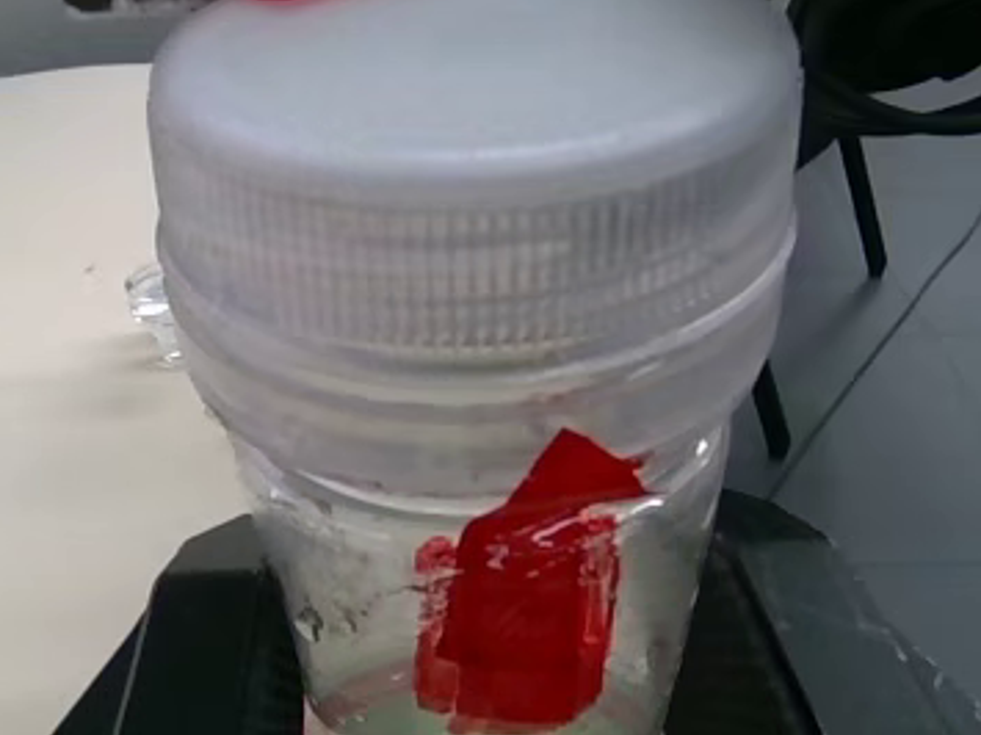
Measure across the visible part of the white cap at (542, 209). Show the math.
True size ≈ 3.5 cm
Endpoints: (161, 236), (789, 193)
Apparent size = √((789 - 161)² + (236 - 193)²) = 629 px
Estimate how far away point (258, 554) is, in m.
0.079
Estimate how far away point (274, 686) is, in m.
0.073
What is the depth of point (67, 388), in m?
0.375
